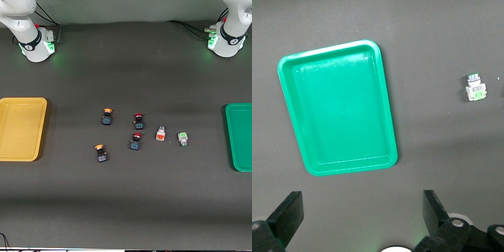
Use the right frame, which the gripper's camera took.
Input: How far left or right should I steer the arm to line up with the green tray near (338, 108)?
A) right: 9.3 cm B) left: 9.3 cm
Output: B
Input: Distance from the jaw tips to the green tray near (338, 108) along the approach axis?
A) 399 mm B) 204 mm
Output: A
